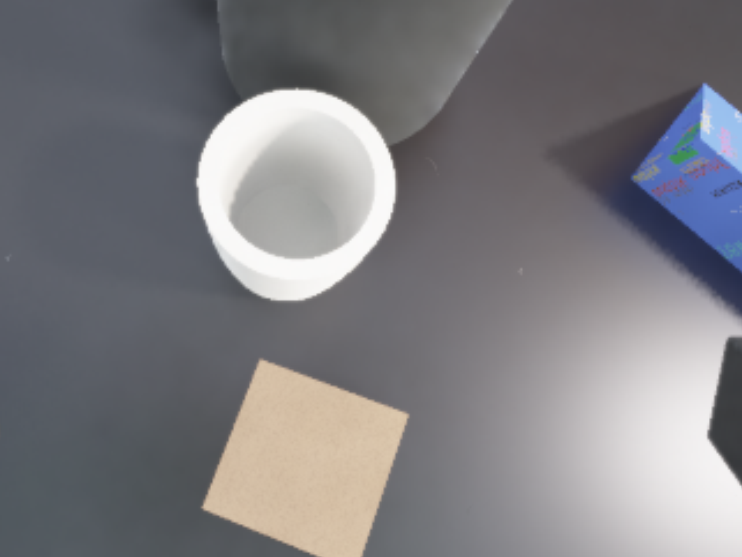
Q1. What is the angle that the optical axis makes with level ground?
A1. 78°.

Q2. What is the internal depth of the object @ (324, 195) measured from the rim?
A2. 66 mm.

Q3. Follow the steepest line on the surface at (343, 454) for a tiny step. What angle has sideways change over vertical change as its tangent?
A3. 79°.

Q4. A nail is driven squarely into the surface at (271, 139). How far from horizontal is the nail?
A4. 1°.

